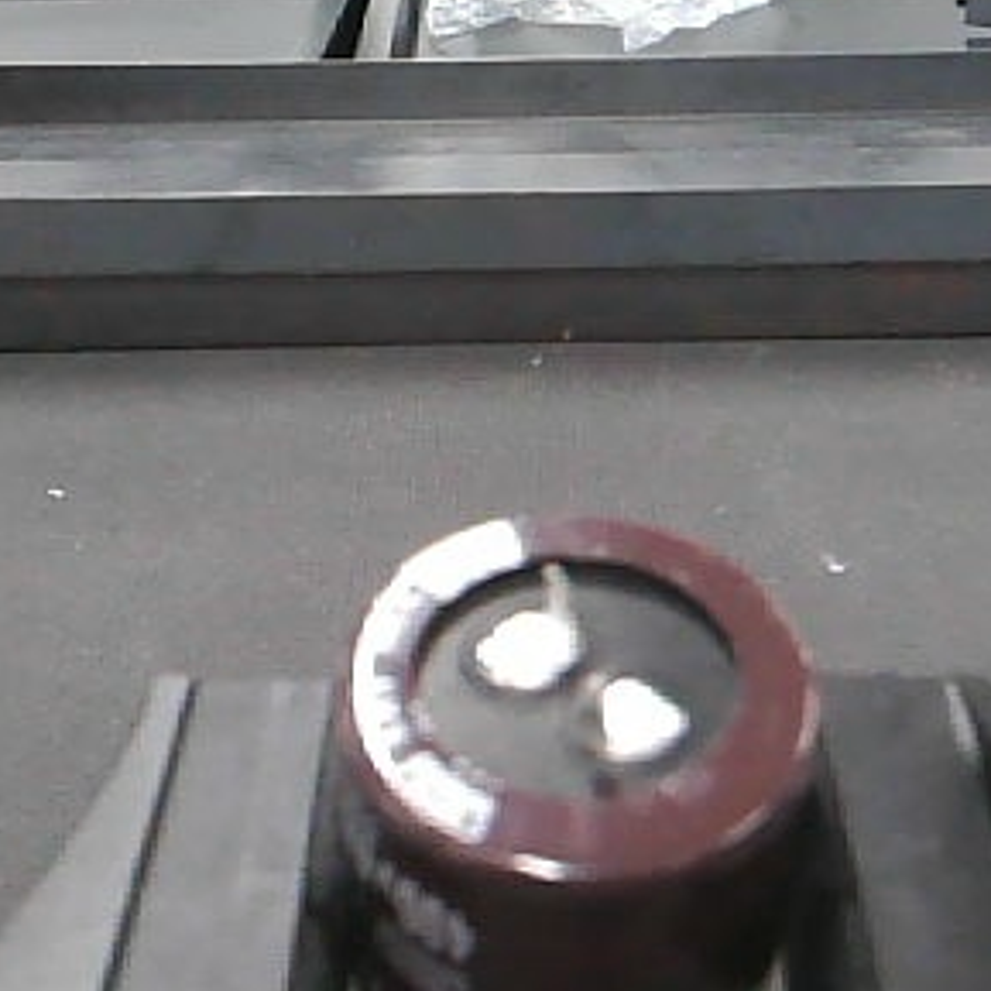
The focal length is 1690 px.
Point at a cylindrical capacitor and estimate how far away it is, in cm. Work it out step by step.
Location: (574, 728)
Endpoints: (351, 867), (790, 867)
Size in pixels = 790 - 351 = 439 px
Real size ≈ 2.5 cm
Distance = focal length * real size / size in pixels = 1690 * 2.5 / 439 = 9.6 cm
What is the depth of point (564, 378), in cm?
75.8
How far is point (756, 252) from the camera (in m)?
0.760
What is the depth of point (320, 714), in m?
0.108
